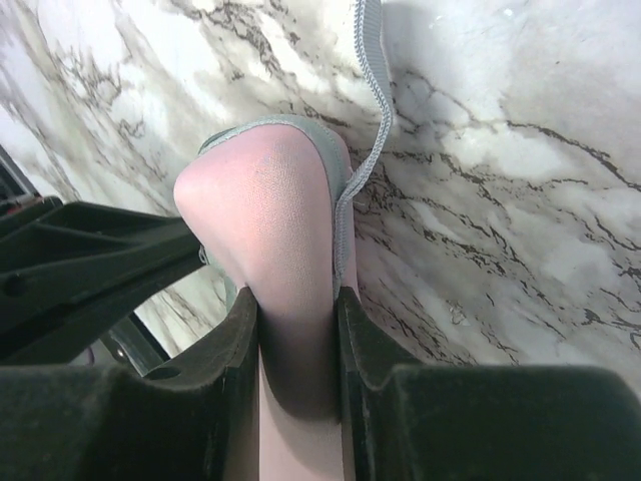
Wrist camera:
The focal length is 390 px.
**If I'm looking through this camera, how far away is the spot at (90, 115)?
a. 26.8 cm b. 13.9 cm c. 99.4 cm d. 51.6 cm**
a

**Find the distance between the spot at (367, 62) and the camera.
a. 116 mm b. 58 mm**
a

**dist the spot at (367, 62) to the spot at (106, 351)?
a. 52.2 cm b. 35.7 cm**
a

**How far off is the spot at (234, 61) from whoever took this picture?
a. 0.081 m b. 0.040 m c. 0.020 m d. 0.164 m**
d

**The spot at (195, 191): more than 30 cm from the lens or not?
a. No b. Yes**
a

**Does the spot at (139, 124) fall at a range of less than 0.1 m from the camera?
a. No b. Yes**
a

